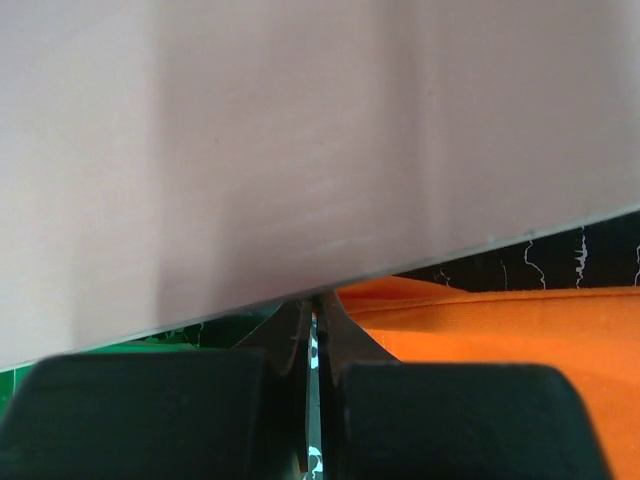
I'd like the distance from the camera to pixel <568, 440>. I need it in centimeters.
About 3.0 centimeters.
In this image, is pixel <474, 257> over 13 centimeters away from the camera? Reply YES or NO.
YES.
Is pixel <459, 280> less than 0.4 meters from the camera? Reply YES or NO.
YES.
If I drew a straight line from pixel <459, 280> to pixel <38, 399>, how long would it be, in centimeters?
About 22.4 centimeters.
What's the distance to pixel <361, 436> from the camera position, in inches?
About 1.2 inches.
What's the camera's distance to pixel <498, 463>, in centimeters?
About 2.9 centimeters.
